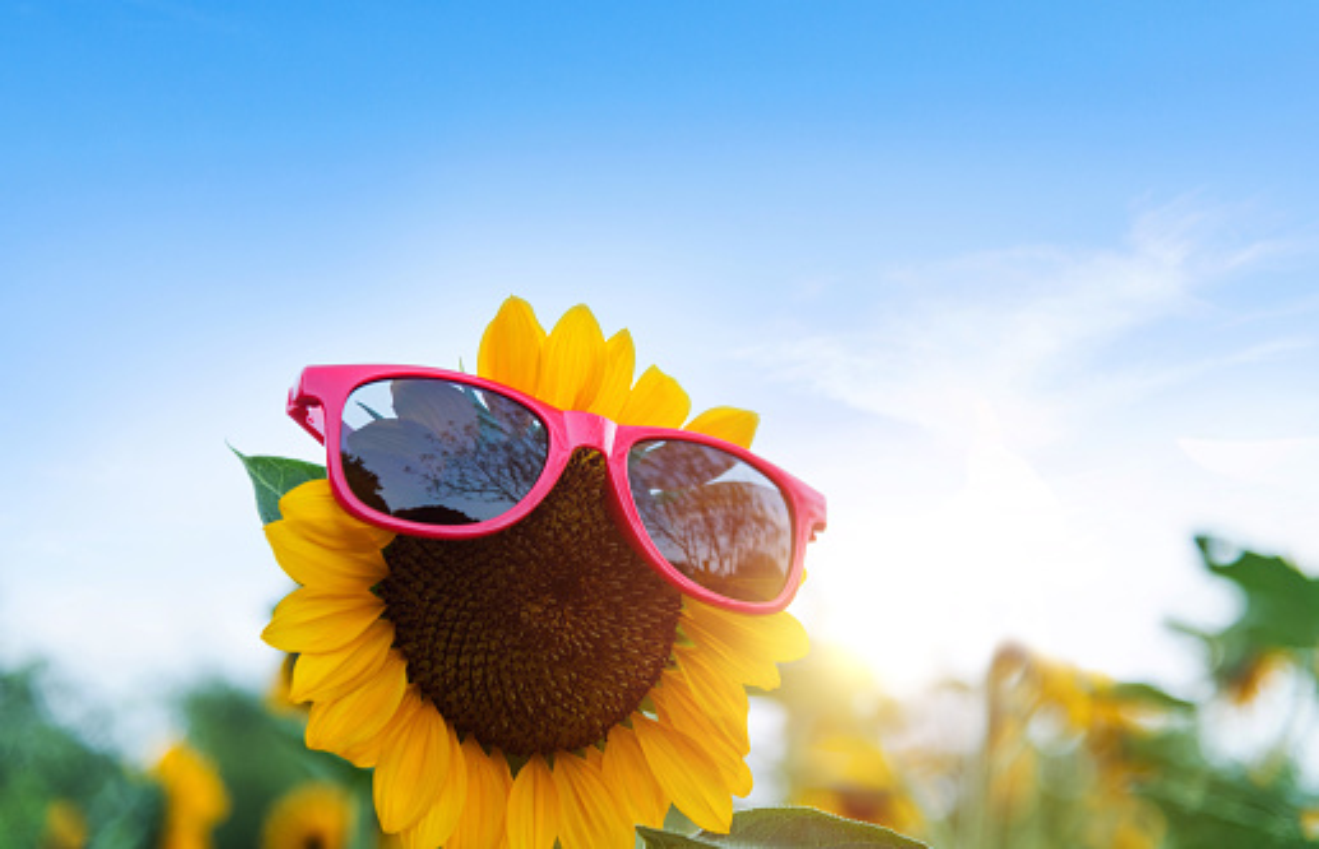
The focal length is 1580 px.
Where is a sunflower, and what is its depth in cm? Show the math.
Position in the image: (529, 641)
Edge pixels: (519, 299), (529, 845)
Apparent size = √((529 - 519)² + (845 - 299)²) = 546 px
Actual size ≈ 14.7 cm
Distance from the camera = focal length × actual size / apparent size = 1580 × 14.7 / 546 = 42.5 cm
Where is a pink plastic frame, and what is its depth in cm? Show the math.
Position in the image: (565, 442)
Edge pixels: (289, 401), (810, 539)
Apparent size = √((810 - 289)² + (539 - 401)²) = 539 px
Actual size ≈ 14.5 cm
Distance from the camera = focal length × actual size / apparent size = 1580 × 14.5 / 539 = 42.5 cm
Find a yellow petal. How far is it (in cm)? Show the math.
Position in the image: (412, 768)
Edge pixels: (389, 832), (429, 707)
Apparent size = √((429 - 389)² + (832 - 707)²) = 131 px
Actual size ≈ 3.4 cm
Distance from the camera = focal length × actual size / apparent size = 1580 × 3.4 / 131 = 41.0 cm
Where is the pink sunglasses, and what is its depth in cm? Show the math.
Position in the image: (524, 457)
Edge pixels: (289, 406), (810, 539)
Apparent size = √((810 - 289)² + (539 - 406)²) = 538 px
Actual size ≈ 14.6 cm
Distance from the camera = focal length × actual size / apparent size = 1580 × 14.6 / 538 = 42.9 cm
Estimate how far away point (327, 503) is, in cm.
40.8
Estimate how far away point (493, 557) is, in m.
0.421
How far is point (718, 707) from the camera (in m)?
0.439
